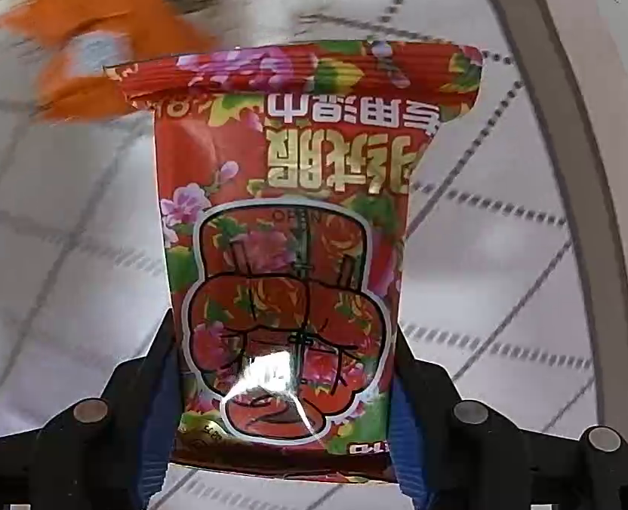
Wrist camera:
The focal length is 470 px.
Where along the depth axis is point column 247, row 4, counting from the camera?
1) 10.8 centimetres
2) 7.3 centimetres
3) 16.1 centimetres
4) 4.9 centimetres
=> 3) 16.1 centimetres
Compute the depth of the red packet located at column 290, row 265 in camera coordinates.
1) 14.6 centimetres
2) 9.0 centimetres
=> 2) 9.0 centimetres
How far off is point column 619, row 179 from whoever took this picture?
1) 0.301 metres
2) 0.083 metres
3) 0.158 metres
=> 3) 0.158 metres
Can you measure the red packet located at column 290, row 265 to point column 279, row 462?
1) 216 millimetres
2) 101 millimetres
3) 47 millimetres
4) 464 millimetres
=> 3) 47 millimetres
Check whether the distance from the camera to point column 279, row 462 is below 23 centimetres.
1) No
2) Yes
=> 2) Yes
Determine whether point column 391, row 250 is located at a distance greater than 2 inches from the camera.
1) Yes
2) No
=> 1) Yes
